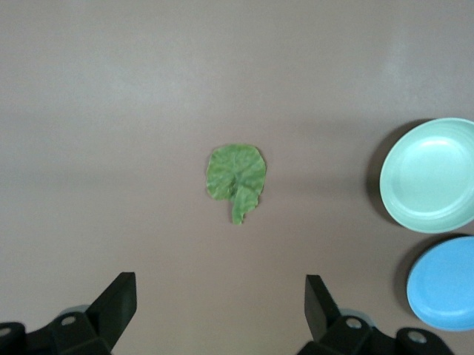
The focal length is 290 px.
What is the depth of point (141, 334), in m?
0.61
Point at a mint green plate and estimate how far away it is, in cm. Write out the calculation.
Position in the image: (426, 177)
Edges: (426, 122), (426, 232)
Size in pixels = 232 − 122 = 110 px
Actual size ≈ 19.2 cm
Distance from the camera = focal length × actual size / size in pixels = 290 × 19.2 / 110 = 50.6 cm
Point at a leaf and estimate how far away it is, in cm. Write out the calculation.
Position in the image: (235, 169)
Edges: (236, 144), (236, 223)
Size in pixels = 223 − 144 = 79 px
Actual size ≈ 14.6 cm
Distance from the camera = focal length × actual size / size in pixels = 290 × 14.6 / 79 = 53.6 cm
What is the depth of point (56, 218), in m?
0.55
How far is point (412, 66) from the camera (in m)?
0.46
